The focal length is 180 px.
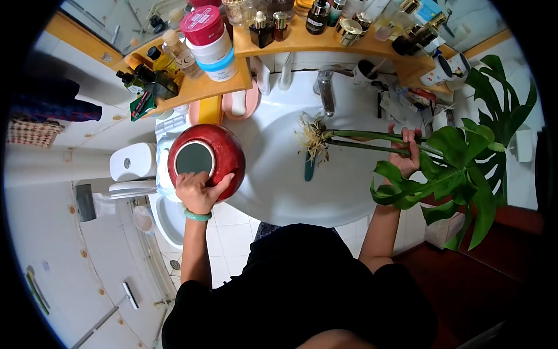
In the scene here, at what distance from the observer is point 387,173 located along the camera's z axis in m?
0.309

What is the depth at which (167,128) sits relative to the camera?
21.33 inches

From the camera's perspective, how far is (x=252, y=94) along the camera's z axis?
51.1cm

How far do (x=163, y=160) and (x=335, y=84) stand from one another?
633 mm

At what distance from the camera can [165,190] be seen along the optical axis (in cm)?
50.2

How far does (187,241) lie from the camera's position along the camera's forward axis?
35.0cm

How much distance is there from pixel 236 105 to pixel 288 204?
14.01 inches

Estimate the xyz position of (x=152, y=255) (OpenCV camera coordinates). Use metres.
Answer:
(-1.194, 0.801, 1.271)

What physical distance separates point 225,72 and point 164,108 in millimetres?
186

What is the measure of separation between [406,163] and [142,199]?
6.681 feet

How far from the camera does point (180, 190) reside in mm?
337

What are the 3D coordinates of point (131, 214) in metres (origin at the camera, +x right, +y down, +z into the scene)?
(-1.257, 0.365, 1.133)

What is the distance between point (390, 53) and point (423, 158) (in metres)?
0.203

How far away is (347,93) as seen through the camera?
549 mm

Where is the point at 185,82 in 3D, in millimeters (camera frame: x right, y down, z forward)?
(-223, -220, 359)

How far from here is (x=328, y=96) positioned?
47.0cm

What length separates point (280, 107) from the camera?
54.4cm

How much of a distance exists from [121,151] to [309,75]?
3.190 feet
